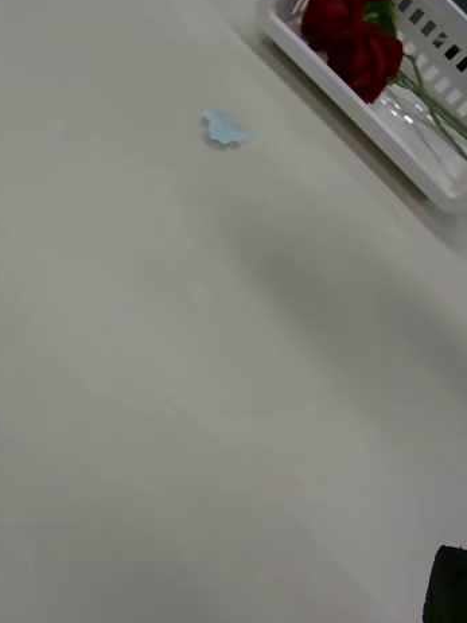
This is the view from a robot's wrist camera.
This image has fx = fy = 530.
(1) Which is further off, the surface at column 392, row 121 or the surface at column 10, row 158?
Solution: the surface at column 392, row 121
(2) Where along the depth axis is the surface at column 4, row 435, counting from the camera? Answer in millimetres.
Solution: approx. 317 mm
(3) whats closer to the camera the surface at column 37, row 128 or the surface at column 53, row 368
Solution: the surface at column 53, row 368
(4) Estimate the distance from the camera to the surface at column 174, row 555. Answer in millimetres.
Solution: approx. 337 mm
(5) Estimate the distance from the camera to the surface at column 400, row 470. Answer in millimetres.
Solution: approx. 465 mm
